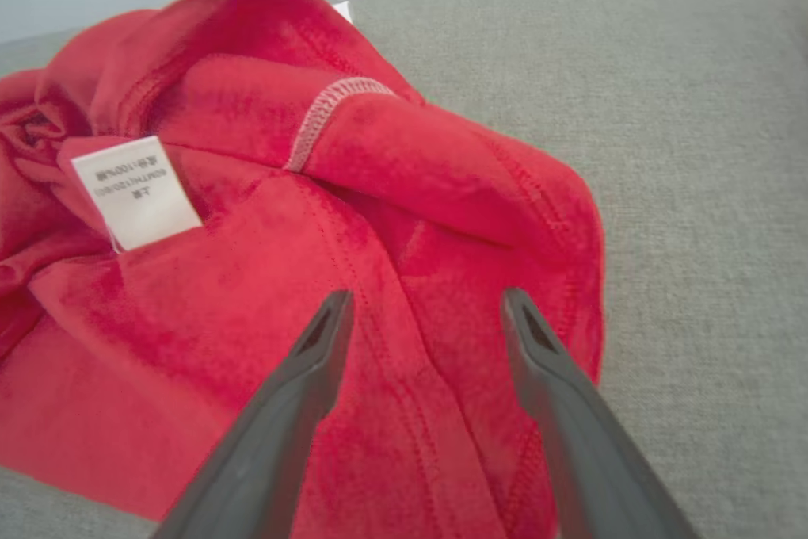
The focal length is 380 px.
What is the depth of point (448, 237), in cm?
14.2
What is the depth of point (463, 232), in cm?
13.9
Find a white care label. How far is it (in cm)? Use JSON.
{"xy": [127, 174], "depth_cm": 12.1}
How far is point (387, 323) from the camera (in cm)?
12.5
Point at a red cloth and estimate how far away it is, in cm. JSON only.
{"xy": [110, 350], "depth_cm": 12.4}
